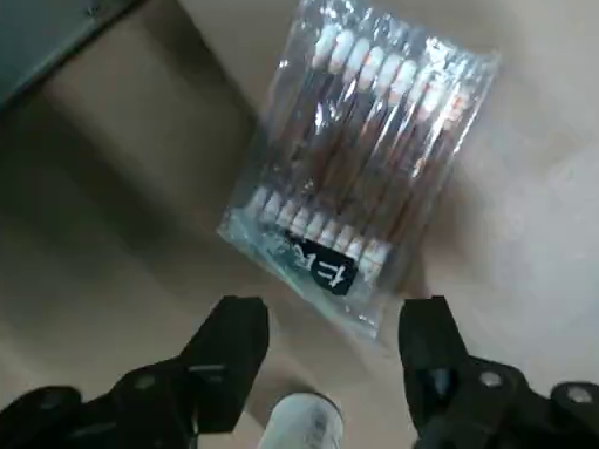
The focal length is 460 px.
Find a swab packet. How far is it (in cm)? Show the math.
Location: (360, 150)
Endpoints: (285, 282), (405, 23)
Apparent span = sqrt((405 - 285)^2 + (282 - 23)^2) = 285 px
Real span ≈ 11.2 cm
Depth = focal length * real span / apparent span = 460 * 11.2 / 285 = 18.1 cm
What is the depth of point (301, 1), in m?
0.161
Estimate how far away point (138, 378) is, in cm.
9.3
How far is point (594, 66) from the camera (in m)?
0.156
